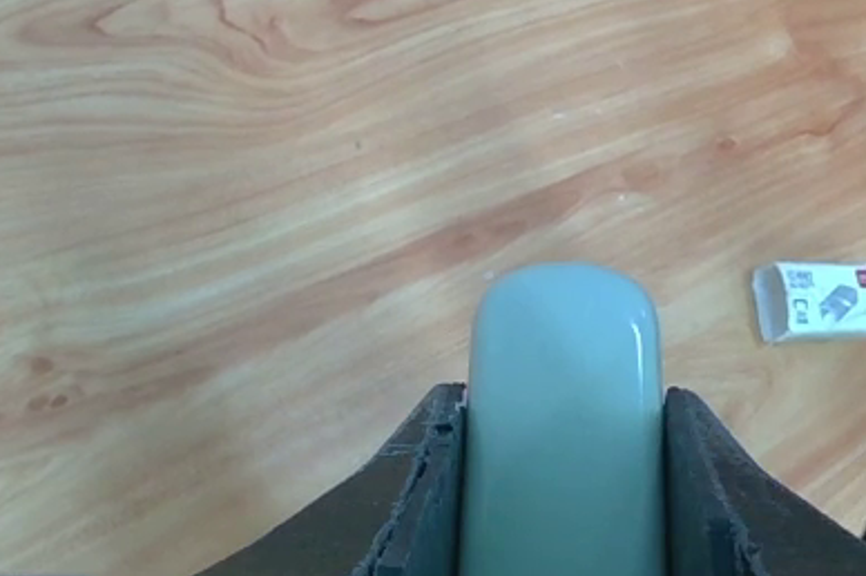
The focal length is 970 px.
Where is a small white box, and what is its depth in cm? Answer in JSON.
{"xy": [818, 300], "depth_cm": 39.7}
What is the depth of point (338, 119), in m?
0.34
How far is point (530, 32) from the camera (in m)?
0.38
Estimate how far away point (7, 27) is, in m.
0.29
